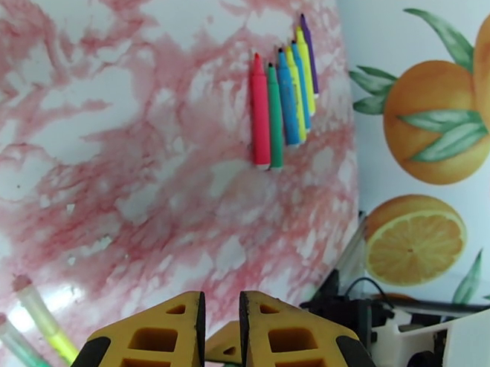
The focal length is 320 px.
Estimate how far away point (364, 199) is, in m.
0.696
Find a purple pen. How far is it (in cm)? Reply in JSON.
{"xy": [304, 24], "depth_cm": 40.9}
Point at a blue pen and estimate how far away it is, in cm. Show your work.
Location: (285, 82)
Edges: (281, 49), (293, 145)
Apparent size = sqrt((293 - 281)^2 + (145 - 49)^2) = 97 px
Real size: about 11.8 cm
Depth = focal length * real size / apparent size = 320 * 11.8 / 97 = 38.9 cm
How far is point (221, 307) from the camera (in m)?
0.304
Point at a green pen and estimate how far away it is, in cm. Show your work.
Location: (275, 111)
Edges: (274, 67), (277, 169)
Apparent size = sqrt((277 - 274)^2 + (169 - 67)^2) = 102 px
Real size: about 11.5 cm
Depth = focal length * real size / apparent size = 320 * 11.5 / 102 = 36.1 cm
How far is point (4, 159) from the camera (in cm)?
15.3
